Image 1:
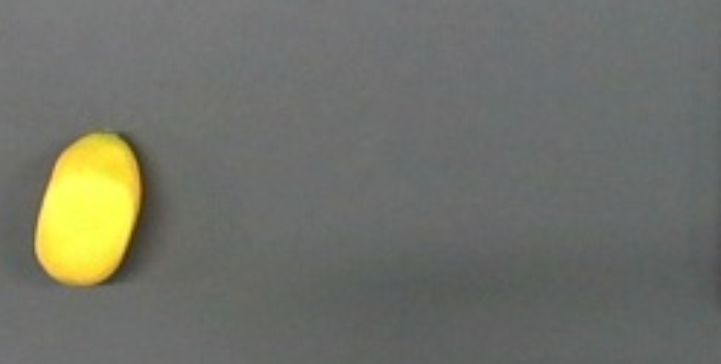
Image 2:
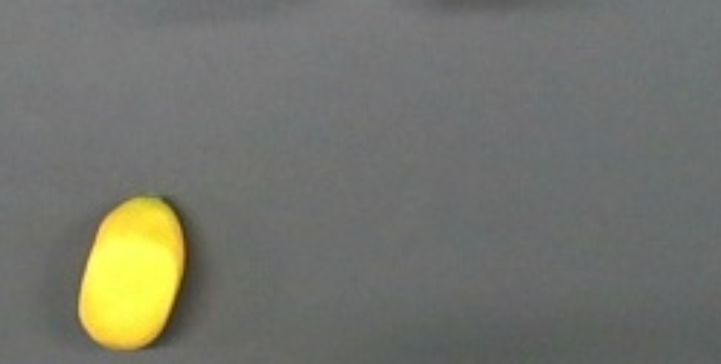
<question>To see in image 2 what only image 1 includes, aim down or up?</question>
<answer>down</answer>
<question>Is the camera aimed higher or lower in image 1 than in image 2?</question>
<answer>lower</answer>
